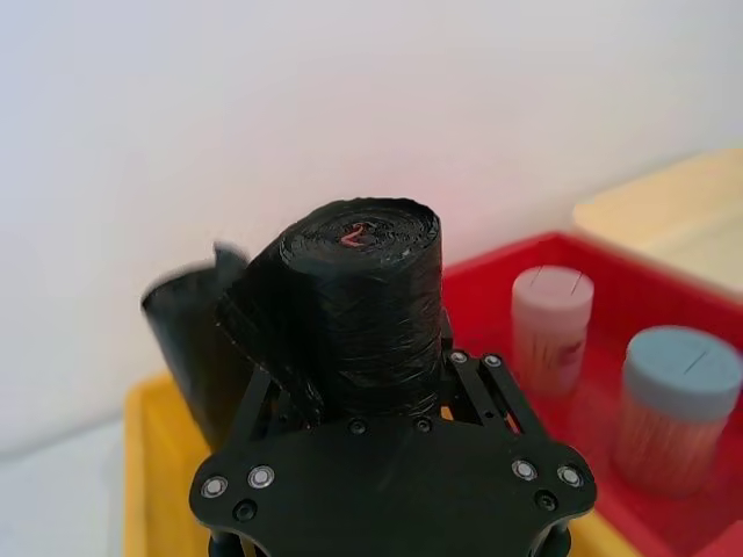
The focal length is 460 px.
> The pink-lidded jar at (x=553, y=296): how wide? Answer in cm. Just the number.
4.2
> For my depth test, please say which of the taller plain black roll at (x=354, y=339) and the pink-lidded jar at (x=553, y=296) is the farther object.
pink-lidded jar
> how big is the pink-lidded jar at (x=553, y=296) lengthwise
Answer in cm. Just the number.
8.1
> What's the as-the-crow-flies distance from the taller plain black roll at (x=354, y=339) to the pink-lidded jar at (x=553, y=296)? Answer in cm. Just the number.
18.8
